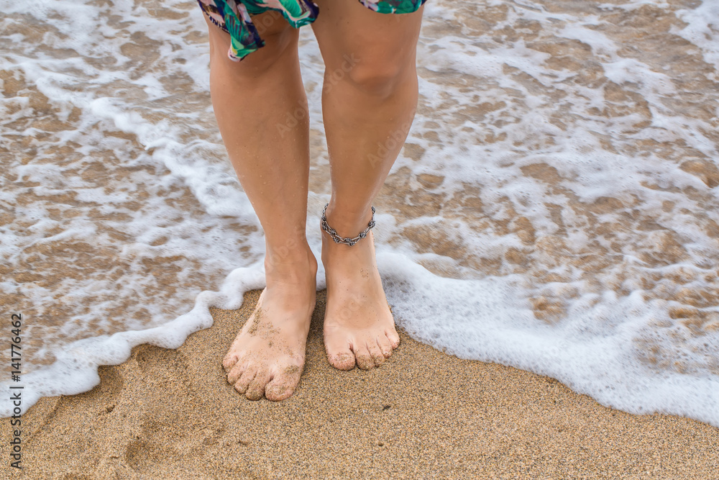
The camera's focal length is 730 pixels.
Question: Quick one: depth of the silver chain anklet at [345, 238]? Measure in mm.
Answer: 1043 mm

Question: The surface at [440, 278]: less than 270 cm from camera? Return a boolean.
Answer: true

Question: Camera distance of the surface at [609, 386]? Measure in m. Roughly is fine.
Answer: 1.04 m

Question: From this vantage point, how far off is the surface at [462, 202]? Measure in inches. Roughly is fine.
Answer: 56 in

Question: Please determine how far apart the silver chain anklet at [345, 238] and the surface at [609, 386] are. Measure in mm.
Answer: 428 mm

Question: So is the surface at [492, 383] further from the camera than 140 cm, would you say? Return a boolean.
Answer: false

